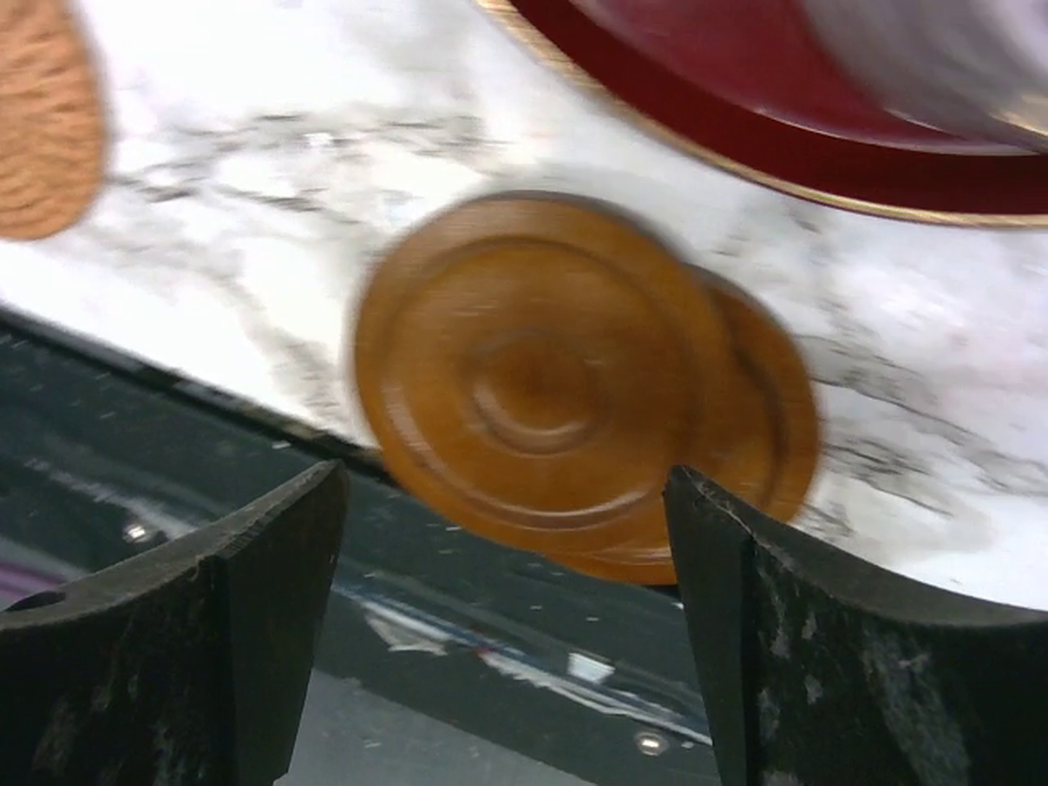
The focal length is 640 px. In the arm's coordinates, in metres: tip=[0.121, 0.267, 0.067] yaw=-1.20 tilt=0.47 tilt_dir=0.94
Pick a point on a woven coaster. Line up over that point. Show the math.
Woven coaster: pixel (53, 123)
Going straight down, the gripper lands at: (546, 403)
Error right in the picture: about -0.157 m
Error up in the picture: about 0.074 m
Picture right, in the arm's axes = (cos(yaw), sin(yaw)) = (cos(-1.20), sin(-1.20)) = (0.362, -0.932)
Picture up, in the arm's axes = (-sin(yaw), cos(yaw)) = (0.932, 0.362)
Move = error right * picture right + error up * picture up = -0.157 * (0.362, -0.932) + 0.074 * (0.932, 0.362) = (0.012, 0.173) m
Goal = tip + move = (0.121, 0.267) + (0.012, 0.173) = (0.133, 0.440) m
Distance to move = sqrt(0.012^2 + 0.173^2) = 0.173 m
Lined up before moving (within 0.02 m)? 0.173 >= 0.02, so no
